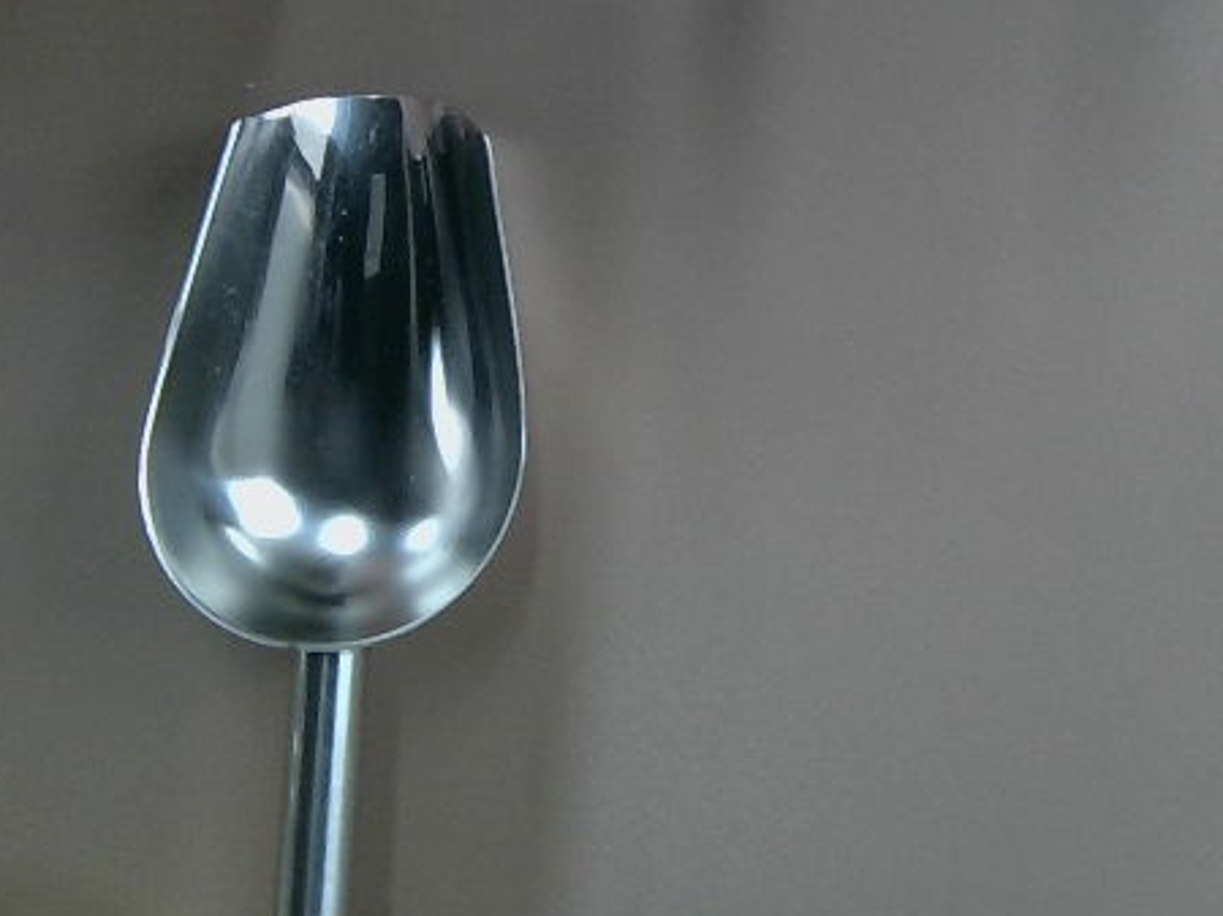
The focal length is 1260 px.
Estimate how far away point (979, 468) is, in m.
0.365
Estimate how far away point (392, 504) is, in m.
0.333
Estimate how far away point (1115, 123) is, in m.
0.362
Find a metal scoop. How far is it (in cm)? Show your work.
Pixel: (335, 387)
Edge pixels: (139, 476), (485, 562)
Span in the image = √((485 - 139)² + (562 - 476)²) = 357 px
True span ≈ 9.0 cm
Distance from the camera = focal length · true span / span in the image = 1260 · 9.0 / 357 = 31.8 cm
